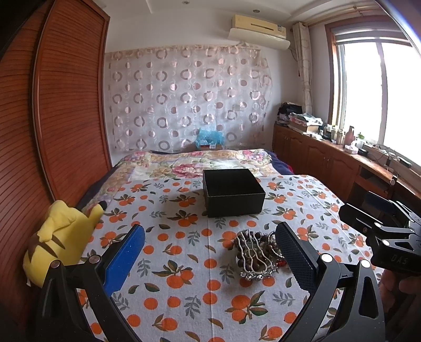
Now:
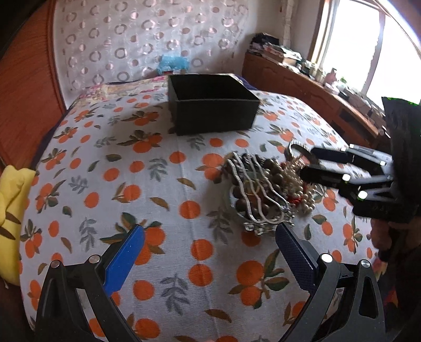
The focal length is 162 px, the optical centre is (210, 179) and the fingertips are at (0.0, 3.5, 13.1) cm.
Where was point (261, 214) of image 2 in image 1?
[252, 268]
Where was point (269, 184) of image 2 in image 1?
[261, 251]
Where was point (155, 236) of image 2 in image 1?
[187, 274]
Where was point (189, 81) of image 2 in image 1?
[218, 176]
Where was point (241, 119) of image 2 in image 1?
[252, 207]
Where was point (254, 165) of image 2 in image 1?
[253, 240]
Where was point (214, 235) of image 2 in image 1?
[222, 278]
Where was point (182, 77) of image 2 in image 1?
[212, 172]
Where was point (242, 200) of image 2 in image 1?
[241, 260]
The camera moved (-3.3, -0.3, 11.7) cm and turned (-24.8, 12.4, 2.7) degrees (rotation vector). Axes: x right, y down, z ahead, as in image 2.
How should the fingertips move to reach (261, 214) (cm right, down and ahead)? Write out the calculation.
Match in image 1: (252, 268)
Lens distortion: too large to triangulate
Depth ≈ 14.4 cm
Right of the camera ≈ 4.8 cm
Down from the camera ≈ 3.3 cm
Offset = (right, down, depth) − fingertips = (4.8, 3.3, 14.4) − (0.0, 3.5, 13.1) = (4.8, -0.2, 1.3) cm
Between the fingers? maybe
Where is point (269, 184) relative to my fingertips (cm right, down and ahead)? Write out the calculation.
Match in image 1: (261, 251)
Lens distortion: too large to triangulate
Depth ≈ 16.7 cm
Right of the camera ≈ 6.3 cm
Down from the camera ≈ 0.5 cm
Offset = (right, down, depth) − fingertips = (6.3, 0.5, 16.7) − (0.0, 3.5, 13.1) = (6.3, -3.0, 3.6) cm
Between the fingers? no
